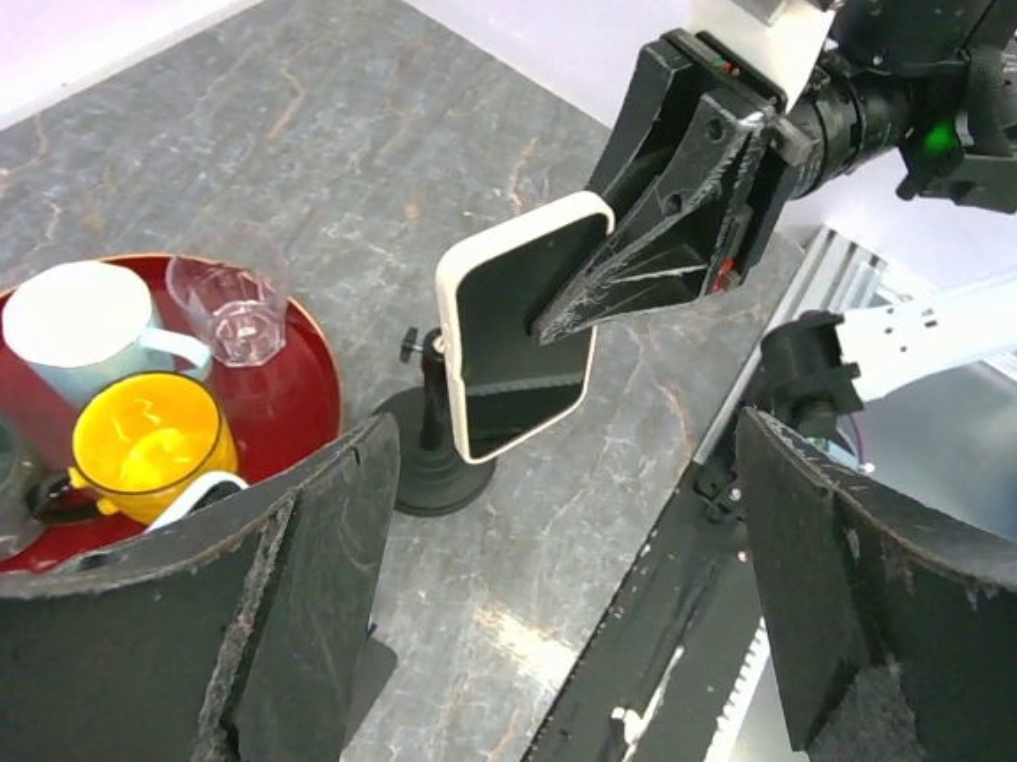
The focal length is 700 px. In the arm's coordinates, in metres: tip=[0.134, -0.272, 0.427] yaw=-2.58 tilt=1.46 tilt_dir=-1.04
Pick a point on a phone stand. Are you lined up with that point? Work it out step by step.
Phone stand: at (437, 483)
Going straight down, the gripper lands at: (439, 679)
Offset right in the image ≈ -0.016 m
Offset up in the image ≈ 0.140 m
Image right, in the arm's axes = (cos(yaw), sin(yaw)) = (cos(-2.58), sin(-2.58)) = (-0.846, -0.533)
Image up, in the arm's axes = (-sin(yaw), cos(yaw)) = (0.533, -0.846)
Move = offset right · image right + offset up · image up = -0.016 · (-0.846, -0.533) + 0.140 · (0.533, -0.846) = (0.088, -0.110) m
Goal = tip + move = (0.134, -0.272) + (0.088, -0.110) = (0.222, -0.382) m
Length of the move = √(0.088² + (-0.110)²) = 0.141 m
Lined up (within 0.02 m)? 0.141 ≥ 0.02, so no
